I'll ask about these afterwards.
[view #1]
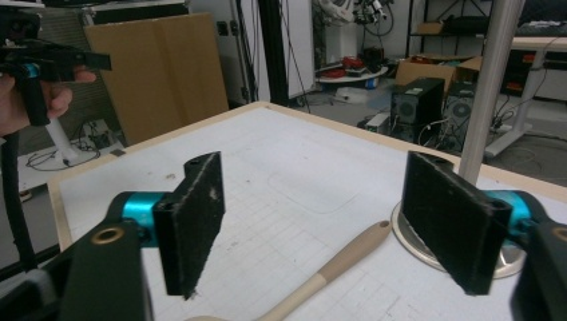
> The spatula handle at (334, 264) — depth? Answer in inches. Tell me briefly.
12.3 inches from the camera.
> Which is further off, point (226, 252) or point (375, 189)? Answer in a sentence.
It would be point (375, 189).
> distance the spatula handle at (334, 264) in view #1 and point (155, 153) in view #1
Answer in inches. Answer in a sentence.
They're about 19.3 inches apart.
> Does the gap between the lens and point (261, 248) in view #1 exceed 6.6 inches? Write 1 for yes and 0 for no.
1
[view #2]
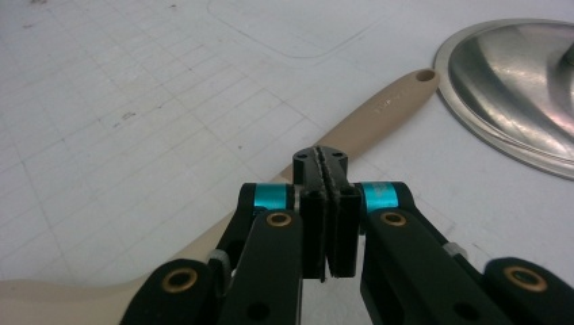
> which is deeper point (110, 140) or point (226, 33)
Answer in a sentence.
Point (226, 33) is the farther one.
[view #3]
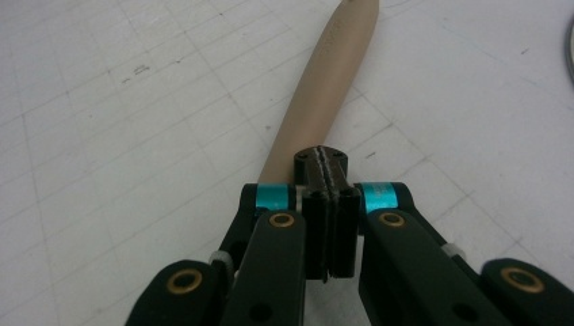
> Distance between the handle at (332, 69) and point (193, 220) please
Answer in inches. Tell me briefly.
Approximately 3.0 inches.
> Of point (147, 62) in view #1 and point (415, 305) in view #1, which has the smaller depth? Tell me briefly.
Point (415, 305) in view #1.
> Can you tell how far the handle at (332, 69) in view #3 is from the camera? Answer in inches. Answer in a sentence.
The handle at (332, 69) in view #3 sits about 4.0 inches away.
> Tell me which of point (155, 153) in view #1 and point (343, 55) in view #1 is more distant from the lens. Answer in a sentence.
It's point (343, 55) in view #1.
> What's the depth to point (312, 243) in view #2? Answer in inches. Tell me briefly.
Maybe 2.9 inches.
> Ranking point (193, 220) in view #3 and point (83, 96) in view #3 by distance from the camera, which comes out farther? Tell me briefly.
point (83, 96) in view #3
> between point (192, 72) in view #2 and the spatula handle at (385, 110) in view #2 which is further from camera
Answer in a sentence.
Point (192, 72) in view #2 is more distant.
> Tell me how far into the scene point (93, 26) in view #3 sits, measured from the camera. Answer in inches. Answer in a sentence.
Point (93, 26) in view #3 sits about 7.2 inches away.
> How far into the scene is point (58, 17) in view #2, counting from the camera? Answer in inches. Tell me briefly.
Around 11.1 inches.
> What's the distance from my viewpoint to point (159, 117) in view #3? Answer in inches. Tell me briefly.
5.5 inches.
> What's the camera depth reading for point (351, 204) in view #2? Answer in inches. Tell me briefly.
About 2.8 inches from the camera.
